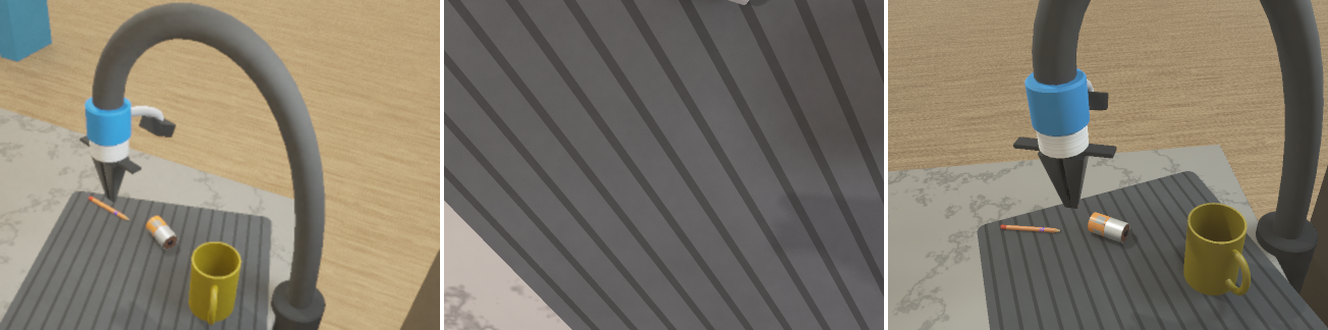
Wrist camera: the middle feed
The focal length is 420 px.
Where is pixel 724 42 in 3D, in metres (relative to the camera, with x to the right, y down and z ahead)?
(0.033, -0.066, 0.229)

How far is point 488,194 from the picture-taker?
0.268m

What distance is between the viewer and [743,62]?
23.4 centimetres

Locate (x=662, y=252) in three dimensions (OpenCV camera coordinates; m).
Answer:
(-0.001, 0.061, 0.289)

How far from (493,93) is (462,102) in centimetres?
2.0

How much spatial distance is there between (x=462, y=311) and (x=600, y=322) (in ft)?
0.344

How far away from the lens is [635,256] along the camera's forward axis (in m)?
0.291

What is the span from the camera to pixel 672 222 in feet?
0.914

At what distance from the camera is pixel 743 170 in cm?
26.2

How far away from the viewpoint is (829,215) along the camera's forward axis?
277 mm

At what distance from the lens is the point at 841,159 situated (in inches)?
10.23

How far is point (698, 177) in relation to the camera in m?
0.264

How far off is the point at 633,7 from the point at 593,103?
57 mm

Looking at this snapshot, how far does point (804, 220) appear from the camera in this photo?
0.279 metres

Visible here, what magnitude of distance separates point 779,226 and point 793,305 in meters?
0.072

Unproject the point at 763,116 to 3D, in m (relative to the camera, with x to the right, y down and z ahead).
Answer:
(0.058, -0.029, 0.247)
